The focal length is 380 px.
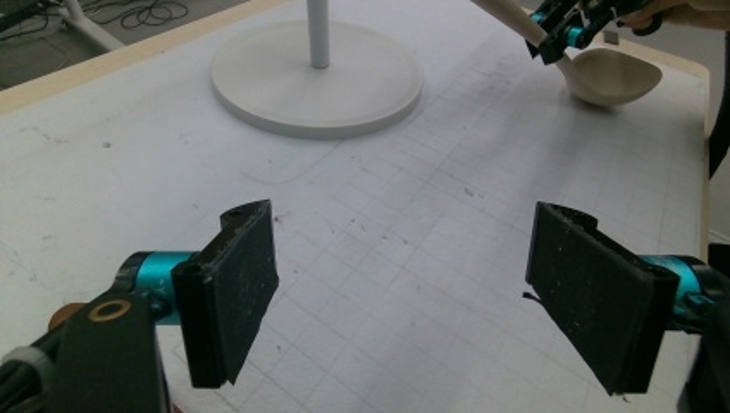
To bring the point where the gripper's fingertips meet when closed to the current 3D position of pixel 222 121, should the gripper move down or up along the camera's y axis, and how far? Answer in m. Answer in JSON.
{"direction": "up", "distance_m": 0.081}

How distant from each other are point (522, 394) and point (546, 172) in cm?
18.8

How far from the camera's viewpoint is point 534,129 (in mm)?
354

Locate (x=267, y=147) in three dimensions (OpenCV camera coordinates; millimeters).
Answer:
(-79, -48, 304)

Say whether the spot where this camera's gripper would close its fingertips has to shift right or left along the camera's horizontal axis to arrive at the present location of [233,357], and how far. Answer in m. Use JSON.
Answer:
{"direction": "left", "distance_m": 0.035}

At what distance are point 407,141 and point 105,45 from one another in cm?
160.9

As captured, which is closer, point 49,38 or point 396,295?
point 396,295

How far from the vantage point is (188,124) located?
313mm

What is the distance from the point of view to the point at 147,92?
33.8 cm

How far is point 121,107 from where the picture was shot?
32.1cm

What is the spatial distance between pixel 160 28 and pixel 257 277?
198.8cm

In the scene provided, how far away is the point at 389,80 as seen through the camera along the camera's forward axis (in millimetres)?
368

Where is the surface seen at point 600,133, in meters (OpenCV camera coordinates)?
(0.229, -0.071, 0.362)

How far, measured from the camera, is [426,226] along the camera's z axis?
264 millimetres

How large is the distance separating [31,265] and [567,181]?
380 millimetres

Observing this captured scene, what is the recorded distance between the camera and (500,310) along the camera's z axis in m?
0.226

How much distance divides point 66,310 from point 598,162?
0.399 meters

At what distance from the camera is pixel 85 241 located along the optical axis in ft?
0.758

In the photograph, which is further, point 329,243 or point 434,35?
point 434,35

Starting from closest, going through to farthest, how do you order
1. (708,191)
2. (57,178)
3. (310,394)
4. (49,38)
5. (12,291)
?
(310,394), (12,291), (57,178), (708,191), (49,38)

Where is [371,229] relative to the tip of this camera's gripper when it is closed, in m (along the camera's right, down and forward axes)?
(-0.006, 0.009, 0.144)

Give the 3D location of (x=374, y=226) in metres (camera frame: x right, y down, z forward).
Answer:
(0.006, 0.014, 0.259)

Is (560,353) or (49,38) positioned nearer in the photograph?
(560,353)

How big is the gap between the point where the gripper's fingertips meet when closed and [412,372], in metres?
0.117

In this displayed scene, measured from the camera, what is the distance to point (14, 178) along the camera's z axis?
0.851ft

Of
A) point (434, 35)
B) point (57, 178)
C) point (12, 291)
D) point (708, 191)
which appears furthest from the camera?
point (434, 35)

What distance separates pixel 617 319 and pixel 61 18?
7.116 ft
